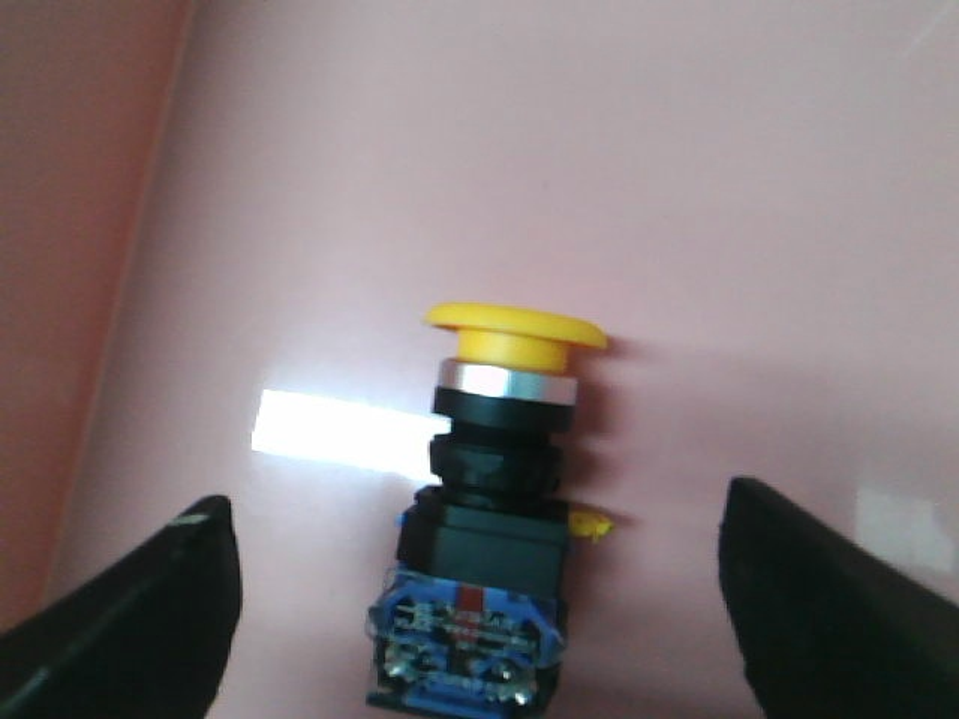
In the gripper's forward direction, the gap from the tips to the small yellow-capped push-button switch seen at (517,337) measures 2.9 cm.
